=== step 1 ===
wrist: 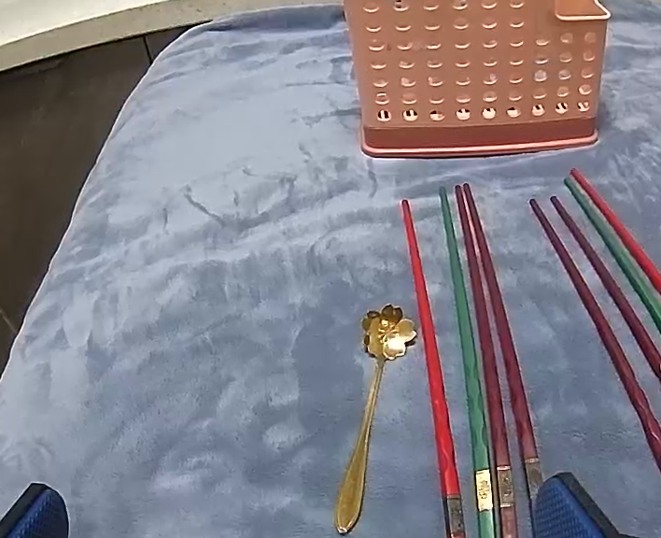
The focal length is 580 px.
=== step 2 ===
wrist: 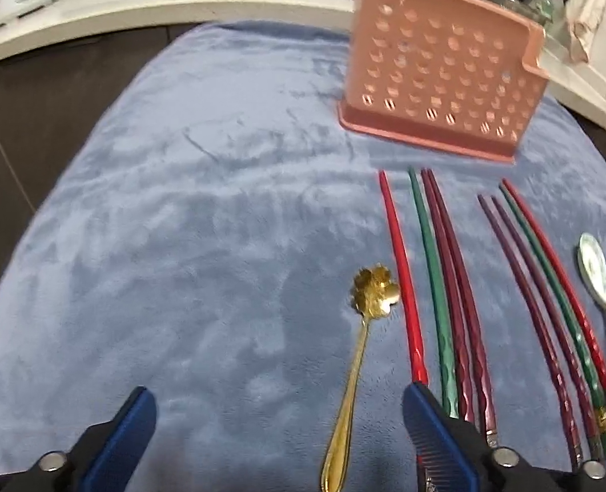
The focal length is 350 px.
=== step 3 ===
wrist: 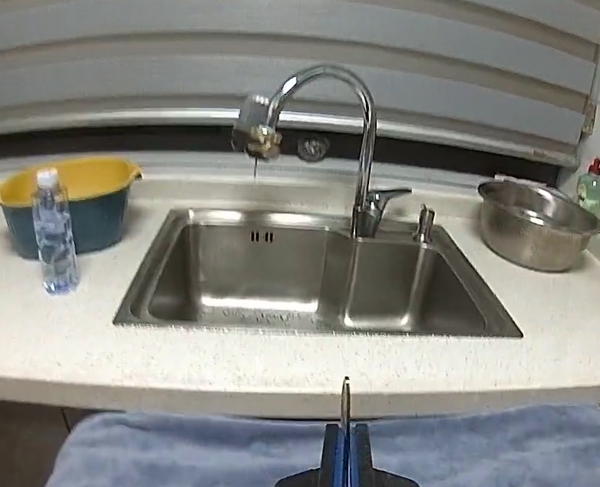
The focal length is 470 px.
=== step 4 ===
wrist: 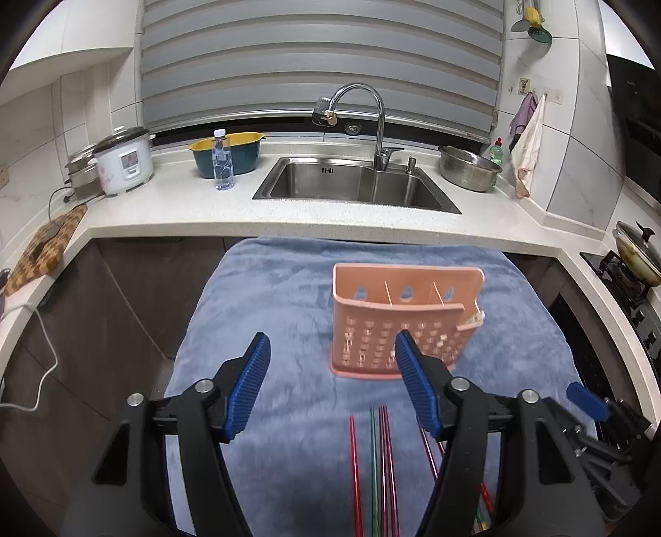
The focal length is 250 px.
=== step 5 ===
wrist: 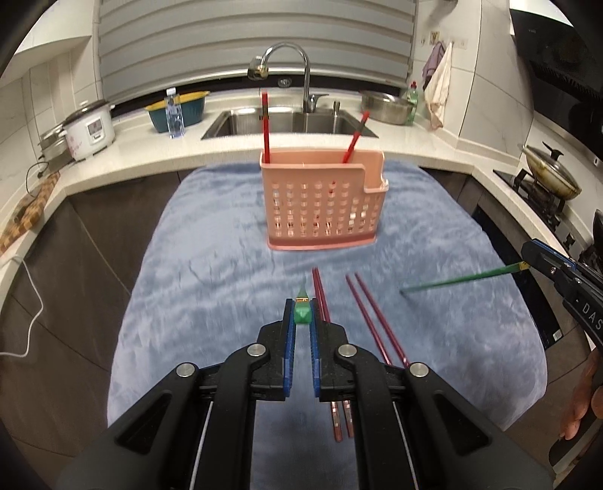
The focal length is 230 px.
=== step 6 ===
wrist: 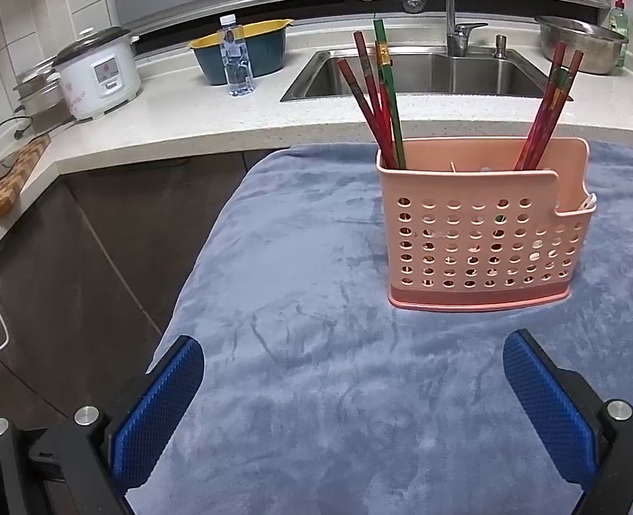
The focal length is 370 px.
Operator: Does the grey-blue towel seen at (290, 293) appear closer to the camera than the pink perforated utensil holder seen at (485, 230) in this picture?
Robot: No.
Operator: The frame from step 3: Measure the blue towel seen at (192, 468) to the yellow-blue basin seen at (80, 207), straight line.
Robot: 44.6 centimeters.
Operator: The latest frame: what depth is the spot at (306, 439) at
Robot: 26.2 centimeters.
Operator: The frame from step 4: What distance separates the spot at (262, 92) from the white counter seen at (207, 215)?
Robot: 66.1 centimeters.
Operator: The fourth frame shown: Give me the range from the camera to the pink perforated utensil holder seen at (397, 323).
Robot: 25.4 centimeters.
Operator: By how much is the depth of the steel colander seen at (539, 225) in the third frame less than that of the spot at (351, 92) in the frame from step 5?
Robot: 22.2 centimeters.
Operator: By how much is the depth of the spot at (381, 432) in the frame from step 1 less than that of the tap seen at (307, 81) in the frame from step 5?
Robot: 53.6 centimeters.
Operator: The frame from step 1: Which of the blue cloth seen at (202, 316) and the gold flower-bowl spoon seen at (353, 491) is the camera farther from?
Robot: The blue cloth.
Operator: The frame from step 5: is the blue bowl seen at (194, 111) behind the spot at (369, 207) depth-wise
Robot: Yes.
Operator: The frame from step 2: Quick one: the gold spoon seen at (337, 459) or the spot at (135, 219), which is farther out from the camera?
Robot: The spot at (135, 219).
